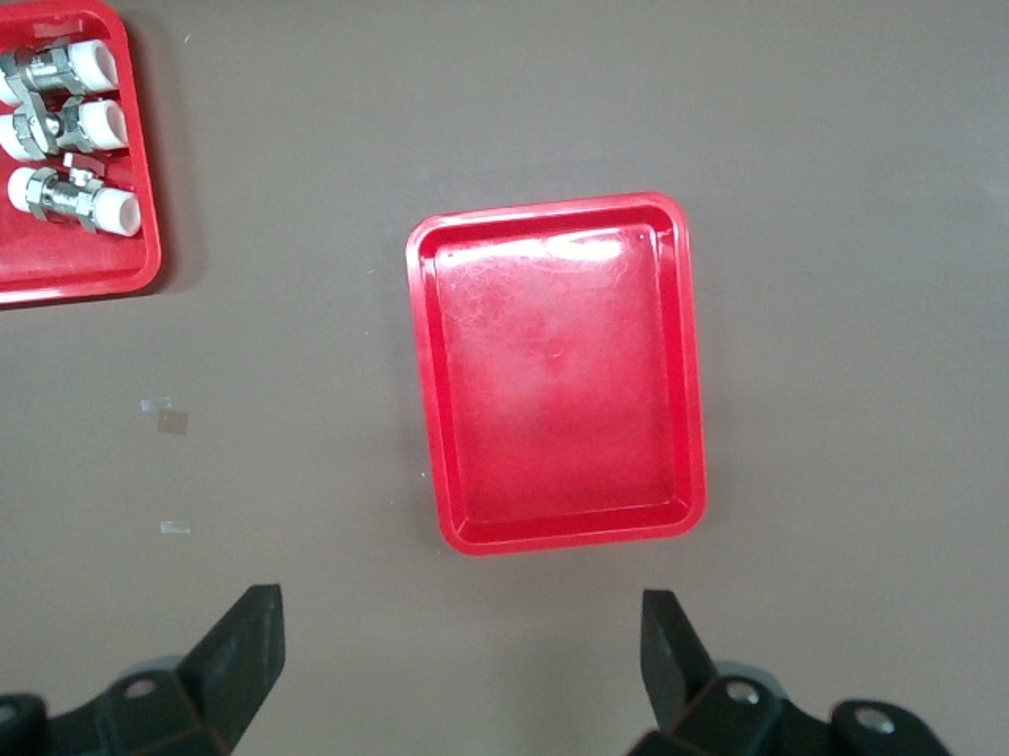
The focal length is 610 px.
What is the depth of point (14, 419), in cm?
62.4
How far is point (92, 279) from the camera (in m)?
0.593
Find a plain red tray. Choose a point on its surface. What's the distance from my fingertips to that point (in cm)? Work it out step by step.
Where the fingertips would meet: pixel (468, 602), depth ≈ 16.4 cm
Plain red tray: pixel (558, 380), depth ≈ 61.0 cm
Forward = object depth - fingertip depth = 61.0 - 16.4 = 44.6 cm
Right of the fingertips ≈ 6.1 cm
Down from the fingertips ≈ -6.0 cm
Straight-line distance = sqrt(forward^2 + right^2 + down^2) = sqrt(44.6^2 + 6.1^2 + (-6.0)^2) = 45.4 cm
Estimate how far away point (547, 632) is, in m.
0.645
